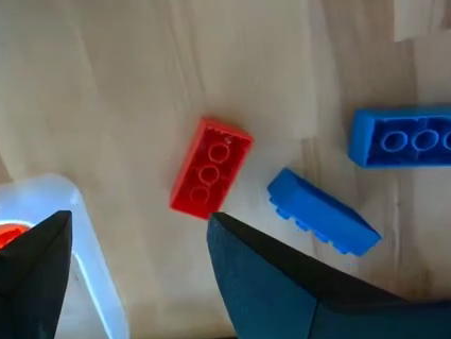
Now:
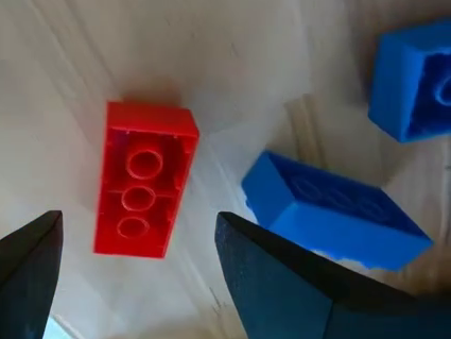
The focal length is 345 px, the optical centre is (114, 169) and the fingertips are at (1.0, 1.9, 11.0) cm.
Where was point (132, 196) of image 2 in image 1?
[205, 173]
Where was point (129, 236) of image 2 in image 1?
[196, 200]
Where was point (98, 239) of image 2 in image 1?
[176, 198]
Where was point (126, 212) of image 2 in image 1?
[199, 182]
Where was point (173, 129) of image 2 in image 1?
[239, 134]
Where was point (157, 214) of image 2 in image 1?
[216, 190]
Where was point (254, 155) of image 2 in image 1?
[278, 170]
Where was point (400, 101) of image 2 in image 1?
[363, 144]
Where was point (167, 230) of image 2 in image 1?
[219, 201]
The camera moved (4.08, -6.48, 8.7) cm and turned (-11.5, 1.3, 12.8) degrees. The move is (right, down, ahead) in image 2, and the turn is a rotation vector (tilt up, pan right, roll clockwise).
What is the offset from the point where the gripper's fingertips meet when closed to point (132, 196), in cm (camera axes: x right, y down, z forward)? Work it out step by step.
Match in image 1: (205, 173)
Lens distortion: small
Without the rotation = (205, 173) rotated by (11.5, -1.3, -12.8) degrees = (190, 84)
Shift in y = 84 − 196 = -112 px
Pixels from centre = 84 − 169 = -85 px
Depth = (focal length × move down − pixels from centre × move ahead) / shift = (345 × (-6.48) − (-85) × 8.7) / (-112) = (-2235.6 − (-739.5)) / (-112) = -1496.1 / (-112) = 13.4 cm
Right of the camera = (x − centre x) × depth / focal length = (132 − 114) × 13.4 / 345 = 0.7 cm
Down from the camera = (y − centre y) × depth / focal length = (196 − 169) × 13.4 / 345 = 1.0 cm
From the fingertips = (right, down, depth) − fingertips = (0.7, 1.0, 13.4) − (1.0, 1.9, 11.0) = (-0.3, -0.9, 2.4) cm
Between the fingers? no
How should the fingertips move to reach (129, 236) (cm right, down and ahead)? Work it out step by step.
Match in image 1: (196, 200)
Lens distortion: small
Without the rotation = (196, 200) rotated by (11.5, -1.3, -12.8) degrees = (185, 113)
Shift in y = 113 − 236 = -123 px
Pixels from centre = 113 − 169 = -56 px
Depth = (focal length × move down − pixels from centre × move ahead) / shift = (345 × (-6.48) − (-56) × 8.7) / (-123) = (-2235.6 − (-487.2)) / (-123) = -1748.4 / (-123) = 14.2 cm
Right of the camera = (x − centre x) × depth / focal length = (129 − 114) × 14.2 / 345 = 0.6 cm
Down from the camera = (y − centre y) × depth / focal length = (236 − 169) × 14.2 / 345 = 2.8 cm
From the fingertips = (right, down, depth) − fingertips = (0.6, 2.8, 14.2) − (1.0, 1.9, 11.0) = (-0.4, 0.9, 3.2) cm
Between the fingers? no
